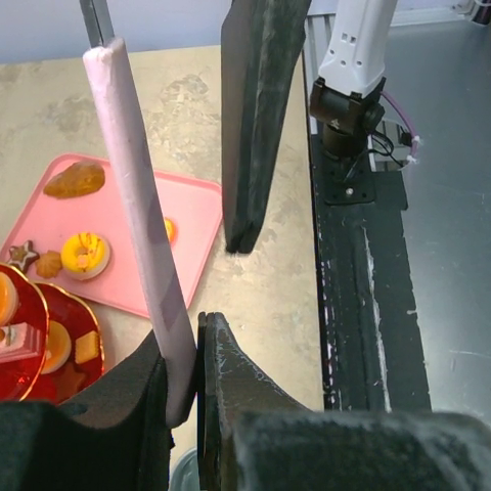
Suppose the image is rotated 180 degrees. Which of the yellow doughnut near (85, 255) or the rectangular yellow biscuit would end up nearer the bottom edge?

the yellow doughnut

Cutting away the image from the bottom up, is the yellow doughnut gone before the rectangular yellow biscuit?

no

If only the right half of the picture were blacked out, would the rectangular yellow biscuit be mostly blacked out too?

no

